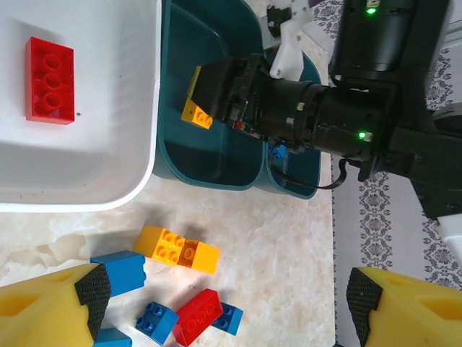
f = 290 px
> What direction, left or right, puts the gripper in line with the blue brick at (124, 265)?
Left
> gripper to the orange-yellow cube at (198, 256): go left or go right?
Left
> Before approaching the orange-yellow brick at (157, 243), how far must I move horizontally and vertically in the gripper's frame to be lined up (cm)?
Left: 7.0 cm and down: 11.1 cm
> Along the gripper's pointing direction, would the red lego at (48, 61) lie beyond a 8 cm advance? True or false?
True
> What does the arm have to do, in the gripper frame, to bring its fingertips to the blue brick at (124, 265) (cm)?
Left: 9.5 cm, down: 11.6 cm and forward: 12.8 cm
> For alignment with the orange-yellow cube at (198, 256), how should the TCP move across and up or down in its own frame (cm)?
Left: 3.5 cm and down: 15.4 cm
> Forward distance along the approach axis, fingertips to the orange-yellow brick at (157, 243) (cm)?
15.3 cm
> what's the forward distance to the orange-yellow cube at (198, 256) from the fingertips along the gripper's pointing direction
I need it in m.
0.184 m
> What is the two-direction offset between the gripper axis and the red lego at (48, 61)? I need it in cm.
Left: 14.8 cm and up: 5.5 cm
